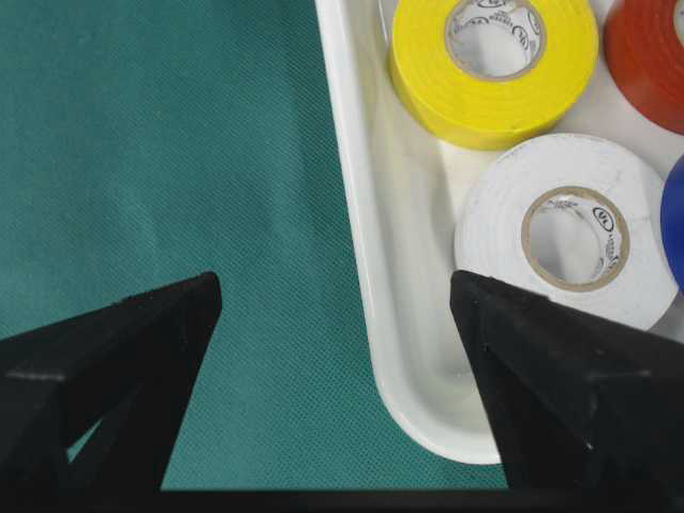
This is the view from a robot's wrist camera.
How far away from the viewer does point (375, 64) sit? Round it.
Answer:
About 26 centimetres from the camera.
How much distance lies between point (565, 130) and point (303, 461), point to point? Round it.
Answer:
The distance is about 15 centimetres.
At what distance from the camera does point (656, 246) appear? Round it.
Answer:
23 centimetres.
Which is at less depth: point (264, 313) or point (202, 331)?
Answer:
Should be point (202, 331).
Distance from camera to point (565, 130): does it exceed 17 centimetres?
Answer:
Yep.
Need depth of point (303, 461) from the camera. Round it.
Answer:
Maybe 24 centimetres.
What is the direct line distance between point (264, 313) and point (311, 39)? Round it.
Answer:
Just about 11 centimetres.
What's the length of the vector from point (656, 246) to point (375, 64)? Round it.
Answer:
About 12 centimetres.
